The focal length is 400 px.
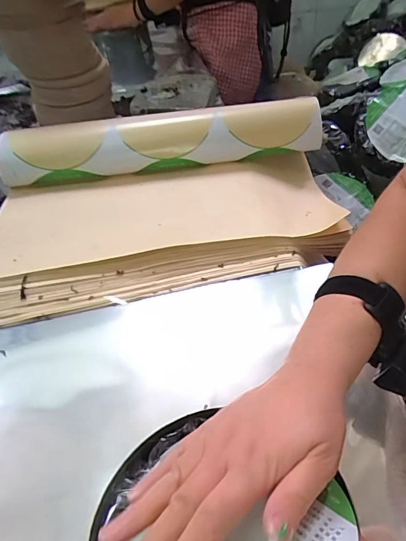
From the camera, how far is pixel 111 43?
1029 millimetres

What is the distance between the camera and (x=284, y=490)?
0.739 ft

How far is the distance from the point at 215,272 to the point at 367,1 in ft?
5.298

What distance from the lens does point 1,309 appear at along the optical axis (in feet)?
1.710

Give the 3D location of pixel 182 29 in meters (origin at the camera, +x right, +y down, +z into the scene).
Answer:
(-0.044, -0.606, 1.054)

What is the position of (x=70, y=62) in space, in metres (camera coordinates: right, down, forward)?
(-0.227, -0.365, 0.758)

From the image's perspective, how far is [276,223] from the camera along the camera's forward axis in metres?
0.545

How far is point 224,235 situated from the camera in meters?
0.524

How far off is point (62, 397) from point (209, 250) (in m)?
0.242

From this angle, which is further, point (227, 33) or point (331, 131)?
point (227, 33)

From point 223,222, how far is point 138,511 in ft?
1.214

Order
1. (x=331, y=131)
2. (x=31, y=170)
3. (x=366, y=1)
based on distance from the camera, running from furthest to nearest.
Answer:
(x=366, y=1), (x=331, y=131), (x=31, y=170)

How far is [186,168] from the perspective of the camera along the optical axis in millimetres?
645

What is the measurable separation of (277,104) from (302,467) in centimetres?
56.0

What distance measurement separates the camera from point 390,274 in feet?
1.050

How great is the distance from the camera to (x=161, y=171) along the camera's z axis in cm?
64.6

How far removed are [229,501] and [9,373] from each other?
320mm

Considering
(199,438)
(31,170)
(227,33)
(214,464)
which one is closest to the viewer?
(214,464)

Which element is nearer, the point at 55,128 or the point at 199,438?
the point at 199,438

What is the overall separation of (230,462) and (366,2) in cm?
186.9

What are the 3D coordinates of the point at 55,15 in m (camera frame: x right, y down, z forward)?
(-0.231, -0.410, 0.700)

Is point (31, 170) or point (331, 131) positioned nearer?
point (31, 170)

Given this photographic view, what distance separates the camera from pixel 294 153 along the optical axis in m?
0.654
